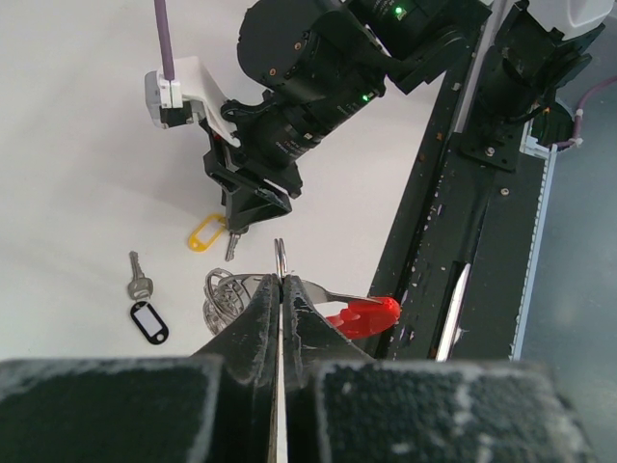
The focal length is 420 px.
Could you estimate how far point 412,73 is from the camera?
29.2 cm

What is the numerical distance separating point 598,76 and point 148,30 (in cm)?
63.1

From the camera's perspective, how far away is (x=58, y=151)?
0.464m

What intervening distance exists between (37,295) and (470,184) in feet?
1.612

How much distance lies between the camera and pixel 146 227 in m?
0.440

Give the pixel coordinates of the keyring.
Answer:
(226, 294)

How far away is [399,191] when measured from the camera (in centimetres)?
49.6

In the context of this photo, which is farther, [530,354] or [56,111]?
[56,111]

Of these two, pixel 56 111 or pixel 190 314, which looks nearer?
pixel 190 314

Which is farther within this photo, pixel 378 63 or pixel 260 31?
pixel 378 63

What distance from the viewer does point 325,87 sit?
28.4 cm

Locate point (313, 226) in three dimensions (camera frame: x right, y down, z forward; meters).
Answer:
(0.005, -0.006, 0.464)

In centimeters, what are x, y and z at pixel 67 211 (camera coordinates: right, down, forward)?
(-26.3, -2.2, 43.7)

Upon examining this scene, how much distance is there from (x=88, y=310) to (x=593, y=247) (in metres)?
0.555

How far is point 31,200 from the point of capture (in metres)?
0.437

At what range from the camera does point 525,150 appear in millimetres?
532

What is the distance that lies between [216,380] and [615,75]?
758 millimetres

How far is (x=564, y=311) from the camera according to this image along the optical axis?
45.2 centimetres
